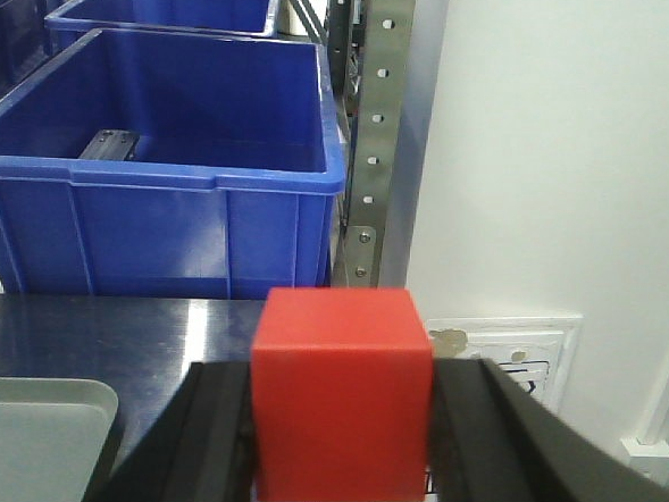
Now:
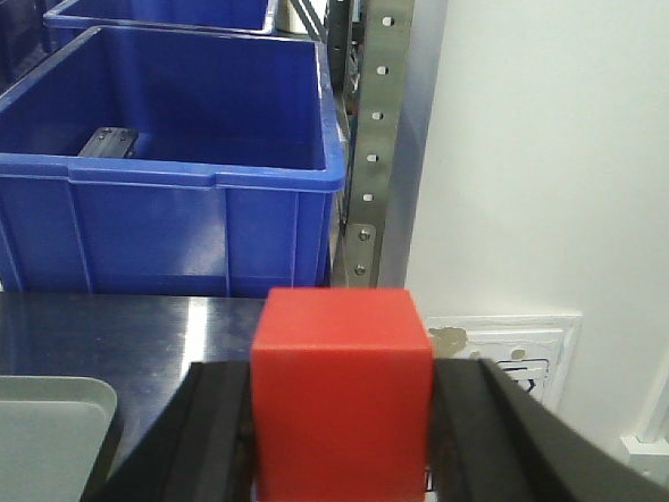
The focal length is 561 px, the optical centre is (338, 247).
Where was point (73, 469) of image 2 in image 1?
[74, 471]
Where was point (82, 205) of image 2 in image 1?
[83, 207]
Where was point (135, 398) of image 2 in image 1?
[136, 400]
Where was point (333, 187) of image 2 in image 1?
[334, 190]
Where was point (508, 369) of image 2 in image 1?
[508, 371]
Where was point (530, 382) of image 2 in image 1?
[531, 383]
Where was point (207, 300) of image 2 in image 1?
[207, 302]
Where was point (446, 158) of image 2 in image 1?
[447, 160]
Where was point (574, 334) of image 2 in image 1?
[574, 336]
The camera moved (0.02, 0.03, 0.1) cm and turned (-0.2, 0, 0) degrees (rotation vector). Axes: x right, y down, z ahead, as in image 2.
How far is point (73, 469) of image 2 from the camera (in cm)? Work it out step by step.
Same point in image 1: (74, 471)
Lens distortion: small
Without the rotation = (74, 471) rotated by (0.2, 0, 0) degrees = (74, 469)
Disparity in x = 74 − 73 = 1 px, too small to triangulate
Depth ≈ 35.7 cm
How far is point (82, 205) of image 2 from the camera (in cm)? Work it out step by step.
Same point in image 1: (83, 207)
Lens distortion: small
Without the rotation = (83, 207) rotated by (0.2, 0, 0) degrees = (83, 205)
Disparity in x = 83 − 82 = 1 px, too small to triangulate
Depth ≈ 50.6 cm
